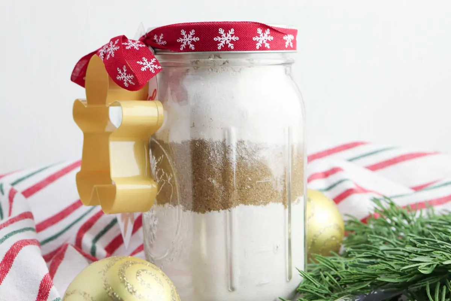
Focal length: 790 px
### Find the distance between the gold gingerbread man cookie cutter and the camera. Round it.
About 0.48m from the camera.

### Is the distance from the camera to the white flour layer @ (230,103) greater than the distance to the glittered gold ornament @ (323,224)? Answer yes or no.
no

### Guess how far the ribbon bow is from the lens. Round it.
The camera is 0.46m from the ribbon bow.

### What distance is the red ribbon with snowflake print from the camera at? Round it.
Maybe 0.46m.

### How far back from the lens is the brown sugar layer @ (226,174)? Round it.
It's about 0.46m away.

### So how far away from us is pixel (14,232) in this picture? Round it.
Pixel (14,232) sits about 0.53m away.

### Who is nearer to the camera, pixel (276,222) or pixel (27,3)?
Pixel (276,222) is closer to the camera.

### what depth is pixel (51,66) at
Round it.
0.74m or so.

